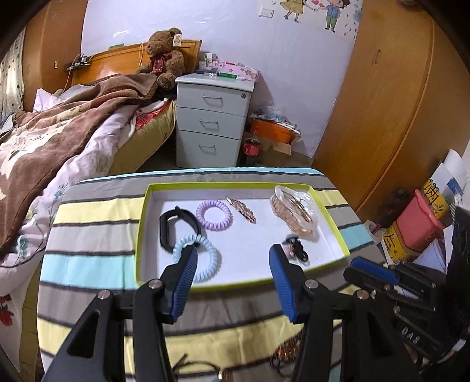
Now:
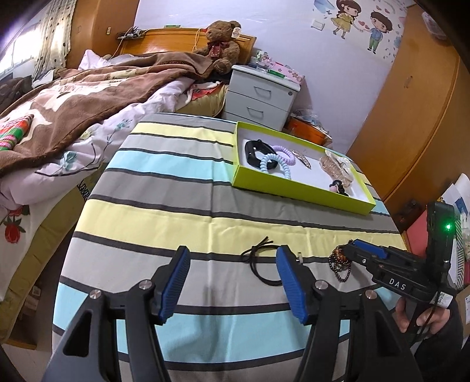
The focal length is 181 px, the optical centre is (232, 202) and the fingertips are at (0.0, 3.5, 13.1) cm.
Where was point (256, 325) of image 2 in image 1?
out of view
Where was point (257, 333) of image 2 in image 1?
out of view
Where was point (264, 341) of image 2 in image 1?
out of view
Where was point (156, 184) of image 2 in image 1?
[76, 301]
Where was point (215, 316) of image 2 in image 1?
out of view
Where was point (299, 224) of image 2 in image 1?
[229, 326]
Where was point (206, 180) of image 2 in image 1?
[116, 290]
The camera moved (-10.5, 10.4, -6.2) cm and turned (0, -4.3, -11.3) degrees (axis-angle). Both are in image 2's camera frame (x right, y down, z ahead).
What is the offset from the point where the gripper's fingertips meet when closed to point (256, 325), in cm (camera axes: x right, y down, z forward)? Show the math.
In image 1: out of view, so can't triangulate
Depth ≈ 13.1 cm
Right of the camera ≈ 2.1 cm
Down from the camera ≈ 10.8 cm
From the fingertips = (right, down, depth) - fingertips = (2.1, 10.8, 13.1) - (0.0, 3.5, 13.1) = (2.1, 7.3, 0.0) cm
Between the fingers? no
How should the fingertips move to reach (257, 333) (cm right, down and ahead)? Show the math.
In image 1: out of view, so can't triangulate
Depth ≈ 12.6 cm
Right of the camera ≈ 2.2 cm
Down from the camera ≈ 11.4 cm
From the fingertips = (right, down, depth) - fingertips = (2.2, 11.4, 12.6) - (0.0, 3.5, 13.1) = (2.2, 7.9, -0.5) cm
Between the fingers? no
